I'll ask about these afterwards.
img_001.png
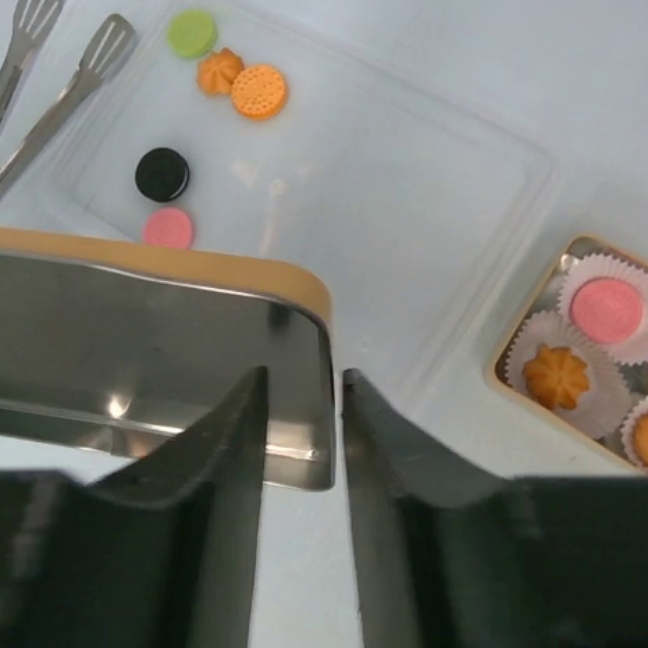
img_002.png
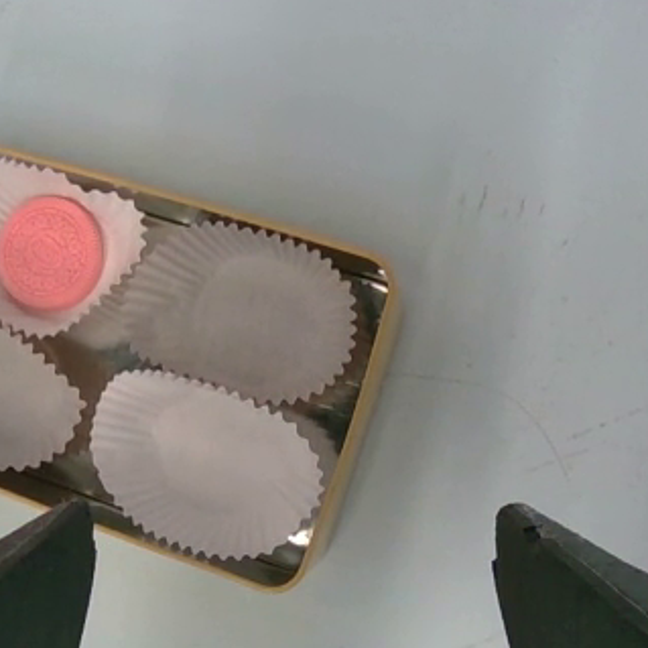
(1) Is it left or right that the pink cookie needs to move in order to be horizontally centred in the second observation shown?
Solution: right
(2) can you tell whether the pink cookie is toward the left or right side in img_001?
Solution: right
